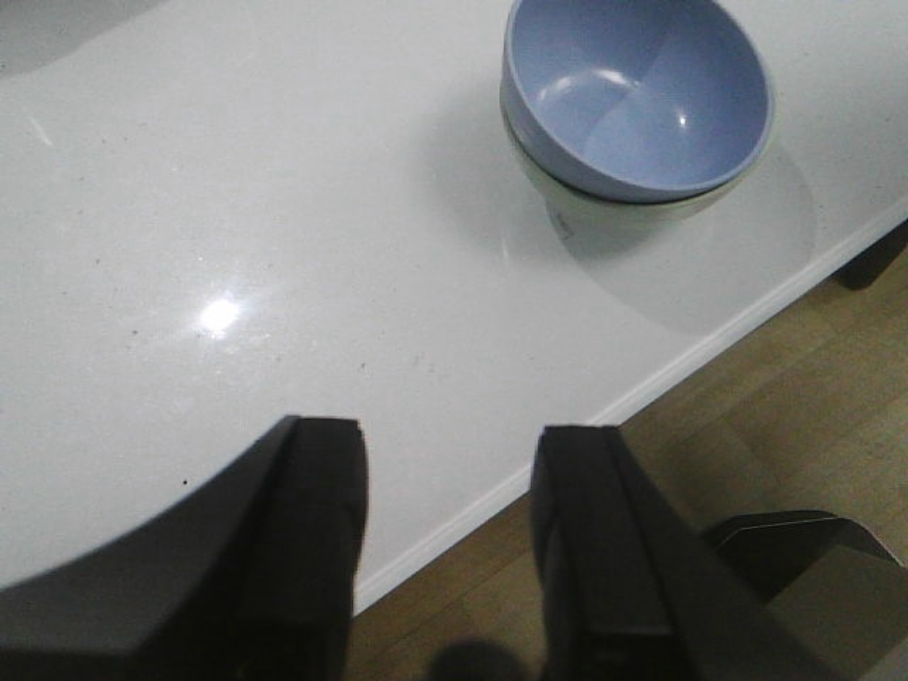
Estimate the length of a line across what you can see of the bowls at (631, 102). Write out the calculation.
Actual span ≈ 13.1 cm
Edge pixels: (501, 102), (771, 102)
Span in the image = 771 − 501 = 270 px
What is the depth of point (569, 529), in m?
0.087
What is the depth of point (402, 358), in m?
0.353
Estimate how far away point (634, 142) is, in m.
0.375
